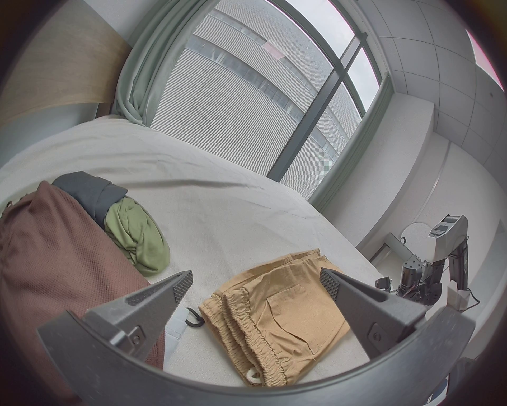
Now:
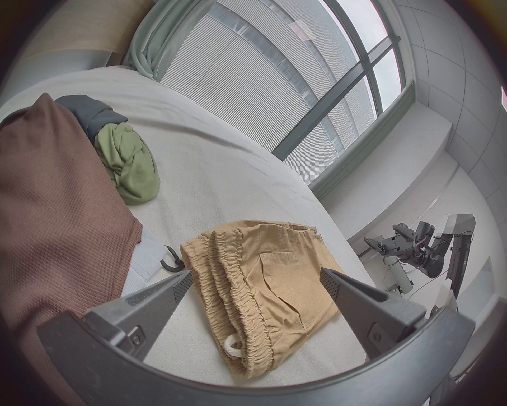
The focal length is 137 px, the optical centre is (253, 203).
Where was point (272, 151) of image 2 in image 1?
[268, 173]
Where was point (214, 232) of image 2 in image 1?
[225, 296]
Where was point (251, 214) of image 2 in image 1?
[255, 257]
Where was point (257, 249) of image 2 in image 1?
[264, 295]
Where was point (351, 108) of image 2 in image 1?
[335, 114]
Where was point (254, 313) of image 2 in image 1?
[266, 351]
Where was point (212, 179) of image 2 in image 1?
[214, 231]
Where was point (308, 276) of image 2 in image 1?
[318, 301]
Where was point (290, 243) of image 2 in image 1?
[295, 277]
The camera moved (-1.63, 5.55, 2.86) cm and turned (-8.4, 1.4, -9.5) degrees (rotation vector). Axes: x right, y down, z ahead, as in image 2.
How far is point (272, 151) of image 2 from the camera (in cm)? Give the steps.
Same point in image 1: (268, 173)
Lens distortion: small
Without the rotation = (268, 173) rotated by (8.4, -1.4, 9.5) degrees = (272, 154)
Disparity in y = 154 − 151 = 3 px, too small to triangulate
Estimated depth ≈ 146.4 cm
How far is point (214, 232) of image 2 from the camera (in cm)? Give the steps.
Same point in image 1: (225, 296)
Lens distortion: too large to triangulate
Estimated depth ≈ 13.3 cm
